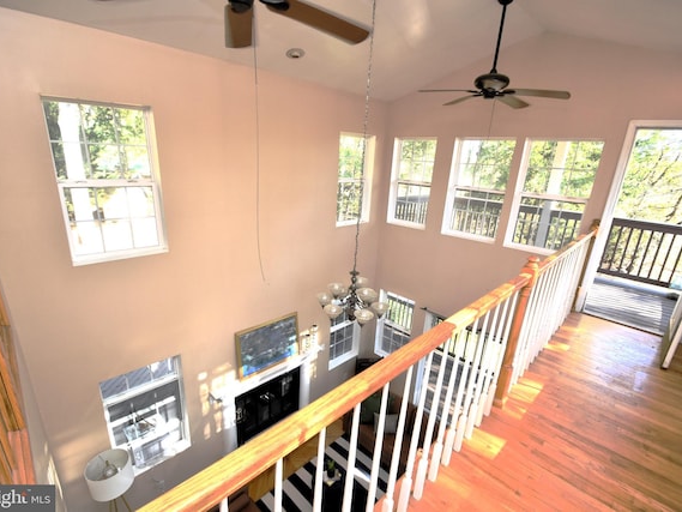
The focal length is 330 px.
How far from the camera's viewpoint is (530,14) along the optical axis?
145 inches

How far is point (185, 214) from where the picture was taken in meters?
3.73

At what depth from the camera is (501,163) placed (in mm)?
4808

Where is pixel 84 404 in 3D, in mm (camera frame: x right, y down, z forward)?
(-2592, 1508, 3502)

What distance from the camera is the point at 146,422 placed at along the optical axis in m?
4.17

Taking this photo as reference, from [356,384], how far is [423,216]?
5.14 metres

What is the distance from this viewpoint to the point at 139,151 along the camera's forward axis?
342cm

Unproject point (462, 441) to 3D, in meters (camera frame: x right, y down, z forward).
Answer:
(0.71, 1.09, 1.92)

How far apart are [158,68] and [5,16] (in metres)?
1.01

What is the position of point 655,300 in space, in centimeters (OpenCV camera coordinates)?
(489, 69, 496)

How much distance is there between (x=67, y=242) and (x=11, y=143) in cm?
86

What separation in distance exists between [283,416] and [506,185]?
5149 millimetres

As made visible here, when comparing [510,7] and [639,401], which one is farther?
[510,7]

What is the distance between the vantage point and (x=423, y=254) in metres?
5.82

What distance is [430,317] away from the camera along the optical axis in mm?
6057

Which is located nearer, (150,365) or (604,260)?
(150,365)

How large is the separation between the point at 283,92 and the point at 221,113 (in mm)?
934

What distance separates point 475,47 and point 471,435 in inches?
180

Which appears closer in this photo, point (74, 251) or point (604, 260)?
point (74, 251)

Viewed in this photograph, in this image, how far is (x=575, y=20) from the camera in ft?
11.1

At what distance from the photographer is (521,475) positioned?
5.90 feet

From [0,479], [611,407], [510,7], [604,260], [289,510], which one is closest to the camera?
[0,479]

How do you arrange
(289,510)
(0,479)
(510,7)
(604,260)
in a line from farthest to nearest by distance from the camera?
(604,260) → (289,510) → (510,7) → (0,479)
